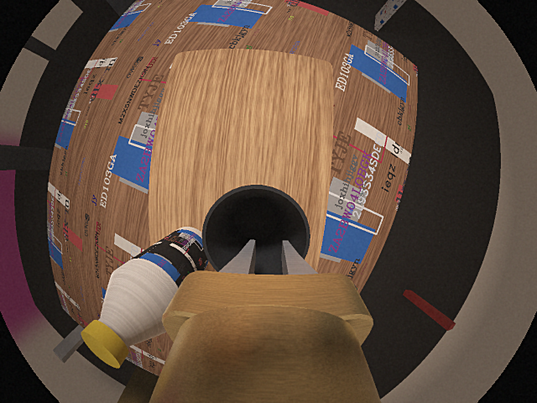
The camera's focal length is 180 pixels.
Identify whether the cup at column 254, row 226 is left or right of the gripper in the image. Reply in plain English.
Relative to the end effector, the cup at column 254, row 226 falls on the left.
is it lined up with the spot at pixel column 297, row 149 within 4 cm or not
no
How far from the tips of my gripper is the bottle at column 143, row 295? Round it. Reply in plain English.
The straight-line distance between the gripper tips and the bottle at column 143, row 295 is 10 cm.
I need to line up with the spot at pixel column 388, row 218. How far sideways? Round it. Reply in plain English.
The lateral shift required before the jaws line up with the spot at pixel column 388, row 218 is 19 cm right.
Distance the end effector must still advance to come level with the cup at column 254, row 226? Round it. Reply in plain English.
Depth-wise, along the approach, the cup at column 254, row 226 lies in front of the fingers by 9 cm.
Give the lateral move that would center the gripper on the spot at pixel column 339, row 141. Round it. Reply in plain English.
The TCP must translate sideways to align with the spot at pixel column 339, row 141, by 10 cm right.
